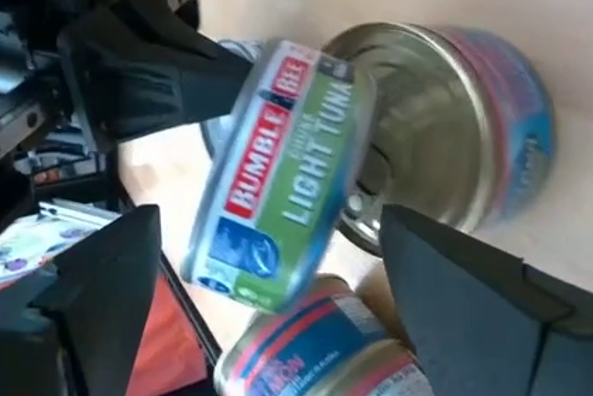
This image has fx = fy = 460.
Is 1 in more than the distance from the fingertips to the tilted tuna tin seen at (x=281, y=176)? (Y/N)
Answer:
Y.
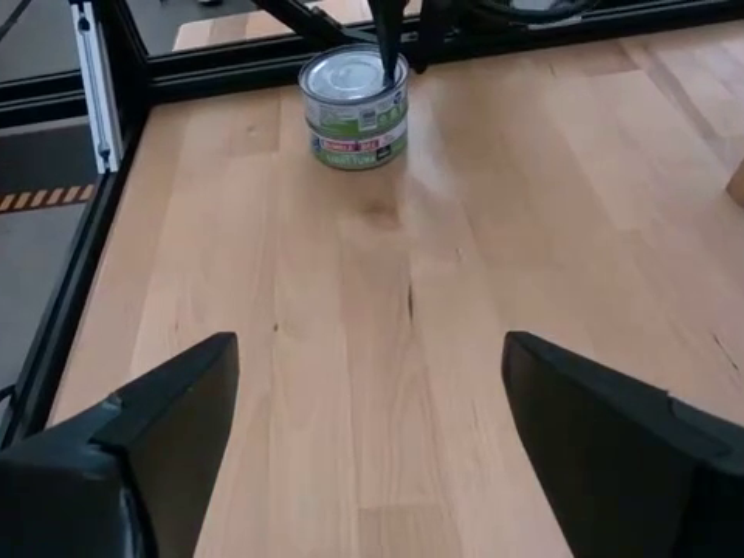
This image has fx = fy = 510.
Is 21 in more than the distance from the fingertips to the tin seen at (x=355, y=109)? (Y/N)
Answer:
Y.
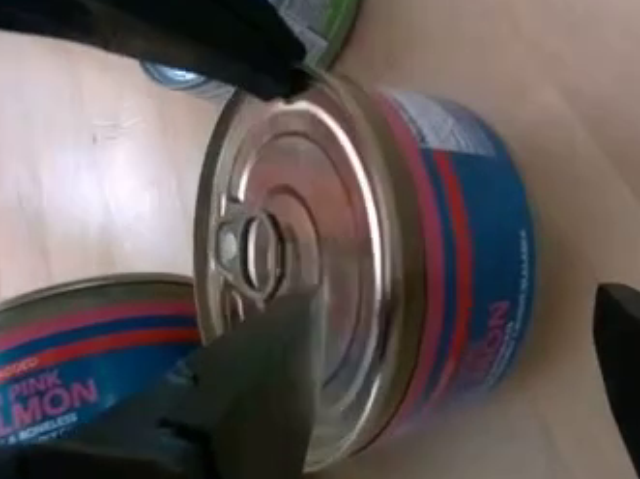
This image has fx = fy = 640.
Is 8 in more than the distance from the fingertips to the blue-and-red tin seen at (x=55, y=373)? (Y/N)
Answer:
Y.
